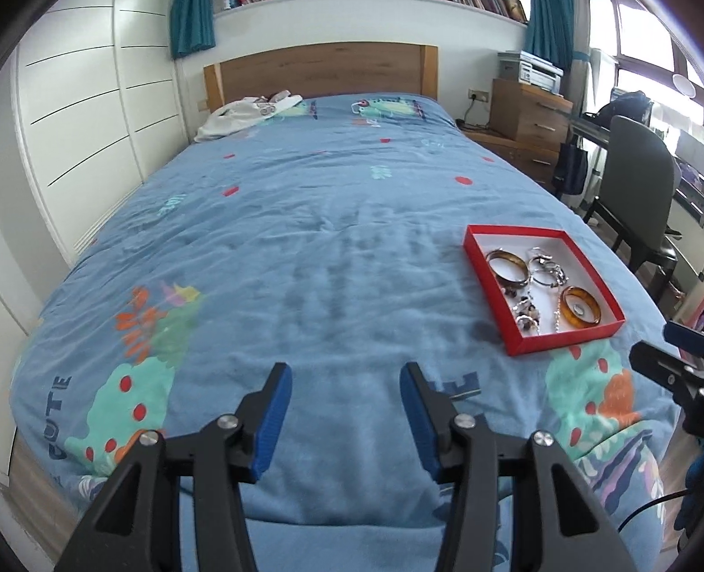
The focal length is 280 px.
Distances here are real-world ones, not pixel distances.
The direct distance between the spot at pixel (112, 233) and the spot at pixel (254, 247) works out to 0.536 m.
From the lens, the spot at pixel (575, 335) is about 0.245 m away.
Checking the spot at pixel (254, 247) against the spot at pixel (246, 357), the farther from the camera turns out to be the spot at pixel (254, 247).
The spot at pixel (112, 233) appears at a camera distance of 0.543 m.
